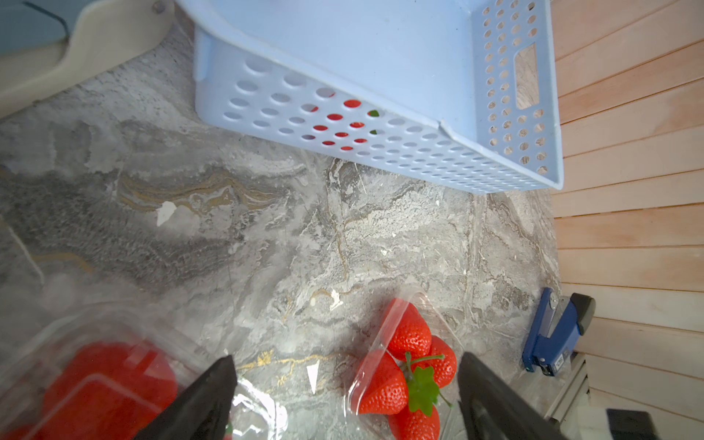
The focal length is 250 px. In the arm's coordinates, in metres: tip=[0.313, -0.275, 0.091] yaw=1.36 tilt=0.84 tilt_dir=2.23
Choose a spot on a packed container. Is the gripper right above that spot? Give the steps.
Packed container: pixel (411, 294)
Spot straight below the gripper: (276, 324)
Error right in the picture ≈ 0.128 m
Error up in the picture ≈ 0.008 m
Picture right, in the arm's axes = (cos(yaw), sin(yaw)) = (cos(1.36), sin(1.36)) = (0.209, 0.978)
Picture up, in the arm's axes = (-sin(yaw), cos(yaw)) = (-0.978, 0.209)
Move = error right × picture right + error up × picture up = 0.128 × (0.209, 0.978) + 0.008 × (-0.978, 0.209) = (0.019, 0.127) m
Target = tip + move = (0.313, -0.275) + (0.019, 0.127) = (0.332, -0.148) m
Distance to move = √(0.019² + 0.127²) = 0.128 m
Lined up (within 0.02 m)? 0.128 ≥ 0.02, so no
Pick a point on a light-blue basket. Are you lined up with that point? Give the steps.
Light-blue basket: pixel (382, 84)
Spot straight below the gripper: (276, 324)
Error right in the picture ≈ 0.088 m
Error up in the picture ≈ 0.186 m
Picture right, in the arm's axes = (cos(yaw), sin(yaw)) = (cos(1.36), sin(1.36)) = (0.209, 0.978)
Picture up, in the arm's axes = (-sin(yaw), cos(yaw)) = (-0.978, 0.209)
Move = error right × picture right + error up × picture up = 0.088 × (0.209, 0.978) + 0.186 × (-0.978, 0.209) = (-0.164, 0.125) m
Target = tip + move = (0.313, -0.275) + (-0.164, 0.125) = (0.149, -0.150) m
Distance to move = √((-0.164)² + 0.125²) = 0.206 m
Lined up (within 0.02 m)? 0.206 ≥ 0.02, so no
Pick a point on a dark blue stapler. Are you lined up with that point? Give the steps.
Dark blue stapler: pixel (548, 349)
Spot straight below the gripper: (276, 324)
Error right in the picture ≈ 0.385 m
Error up in the picture ≈ -0.078 m
Picture right, in the arm's axes = (cos(yaw), sin(yaw)) = (cos(1.36), sin(1.36)) = (0.209, 0.978)
Picture up, in the arm's axes = (-sin(yaw), cos(yaw)) = (-0.978, 0.209)
Move = error right × picture right + error up × picture up = 0.385 × (0.209, 0.978) + (-0.078) × (-0.978, 0.209) = (0.157, 0.360) m
Target = tip + move = (0.313, -0.275) + (0.157, 0.360) = (0.470, 0.085) m
Distance to move = √(0.157² + 0.360²) = 0.393 m
Lined up (within 0.02 m)? 0.393 ≥ 0.02, so no
